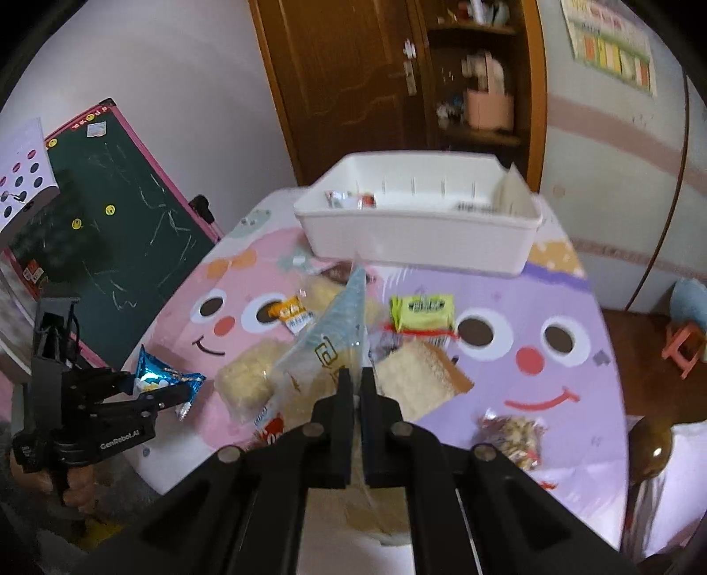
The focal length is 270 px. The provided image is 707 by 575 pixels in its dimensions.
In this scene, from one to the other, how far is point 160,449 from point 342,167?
516 mm

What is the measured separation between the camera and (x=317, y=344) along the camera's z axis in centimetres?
15.3

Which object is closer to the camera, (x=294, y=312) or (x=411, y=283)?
(x=294, y=312)

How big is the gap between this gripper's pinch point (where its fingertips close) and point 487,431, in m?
0.143

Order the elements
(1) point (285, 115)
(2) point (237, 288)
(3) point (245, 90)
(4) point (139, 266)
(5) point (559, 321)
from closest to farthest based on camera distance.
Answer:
(5) point (559, 321)
(2) point (237, 288)
(4) point (139, 266)
(3) point (245, 90)
(1) point (285, 115)

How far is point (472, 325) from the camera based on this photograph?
0.872ft

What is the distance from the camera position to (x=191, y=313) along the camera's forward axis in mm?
362

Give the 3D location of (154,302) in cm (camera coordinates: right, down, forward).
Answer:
(-50.6, -0.6, 55.1)

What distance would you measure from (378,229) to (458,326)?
0.474 ft

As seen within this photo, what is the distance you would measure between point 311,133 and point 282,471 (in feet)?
5.603

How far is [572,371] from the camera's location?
0.200 m

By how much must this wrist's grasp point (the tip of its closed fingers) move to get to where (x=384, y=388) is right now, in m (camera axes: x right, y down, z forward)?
(0.023, 0.030, 0.078)

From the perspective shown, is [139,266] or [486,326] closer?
[486,326]

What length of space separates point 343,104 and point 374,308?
145.3 centimetres

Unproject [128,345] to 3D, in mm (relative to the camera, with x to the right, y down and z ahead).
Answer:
(-541, 98, 475)

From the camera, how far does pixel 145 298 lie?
528 mm

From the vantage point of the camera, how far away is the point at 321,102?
3.978ft

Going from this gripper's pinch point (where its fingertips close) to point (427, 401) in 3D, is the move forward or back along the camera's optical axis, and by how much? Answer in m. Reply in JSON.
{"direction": "forward", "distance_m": 0.059}

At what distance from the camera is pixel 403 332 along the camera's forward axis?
27.3cm

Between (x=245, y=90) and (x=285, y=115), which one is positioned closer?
(x=245, y=90)

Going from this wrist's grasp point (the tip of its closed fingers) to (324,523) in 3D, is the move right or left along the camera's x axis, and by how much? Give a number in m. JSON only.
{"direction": "left", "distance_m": 0.024}

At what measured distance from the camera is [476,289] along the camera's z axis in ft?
0.983

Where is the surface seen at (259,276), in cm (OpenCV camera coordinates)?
(-14.4, -4.3, 39.2)

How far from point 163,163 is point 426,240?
0.999m

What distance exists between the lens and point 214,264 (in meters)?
0.448

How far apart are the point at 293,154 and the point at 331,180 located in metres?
1.346

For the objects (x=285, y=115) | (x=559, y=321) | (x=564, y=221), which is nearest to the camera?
(x=559, y=321)
